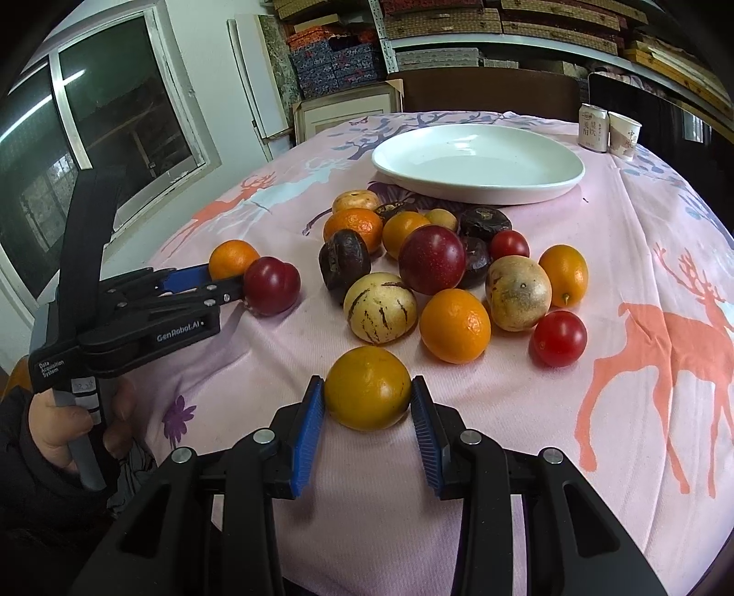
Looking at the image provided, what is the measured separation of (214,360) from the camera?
16.8cm

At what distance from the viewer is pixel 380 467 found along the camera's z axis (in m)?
0.105

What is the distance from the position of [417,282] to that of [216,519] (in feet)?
0.503

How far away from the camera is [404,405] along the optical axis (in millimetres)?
109

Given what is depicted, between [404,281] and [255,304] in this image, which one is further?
[255,304]

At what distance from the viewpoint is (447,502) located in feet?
0.291

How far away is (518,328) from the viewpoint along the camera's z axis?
0.132 m

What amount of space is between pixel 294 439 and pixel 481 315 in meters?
0.098

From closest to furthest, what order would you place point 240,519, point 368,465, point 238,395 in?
point 240,519 < point 368,465 < point 238,395

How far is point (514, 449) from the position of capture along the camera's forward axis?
0.322ft

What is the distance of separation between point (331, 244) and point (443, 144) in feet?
0.988

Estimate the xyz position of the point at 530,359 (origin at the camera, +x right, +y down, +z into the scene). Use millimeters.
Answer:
(84, 25, 129)

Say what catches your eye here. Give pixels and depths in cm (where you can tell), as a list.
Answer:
- window [91, 151]
- paper cup [624, 135]
- yellow-orange fruit [367, 388]: 10.5 cm
- white oval plate [476, 183]
- dark chair [486, 91]: 86.9 cm
- red plum [272, 284]: 17.5 cm

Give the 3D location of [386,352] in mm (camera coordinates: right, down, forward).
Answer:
(7, 17, 119)

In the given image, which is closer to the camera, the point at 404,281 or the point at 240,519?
the point at 240,519

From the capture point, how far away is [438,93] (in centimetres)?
97.5

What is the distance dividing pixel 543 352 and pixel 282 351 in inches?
5.76

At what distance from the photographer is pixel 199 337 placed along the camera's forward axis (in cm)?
13.4
